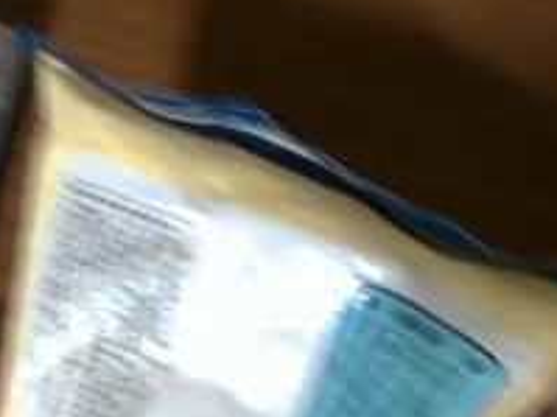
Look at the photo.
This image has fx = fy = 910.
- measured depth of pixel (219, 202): 17 centimeters
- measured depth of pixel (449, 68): 20 centimeters
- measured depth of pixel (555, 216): 19 centimeters
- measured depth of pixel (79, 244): 18 centimeters
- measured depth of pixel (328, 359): 15 centimeters
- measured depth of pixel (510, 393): 15 centimeters
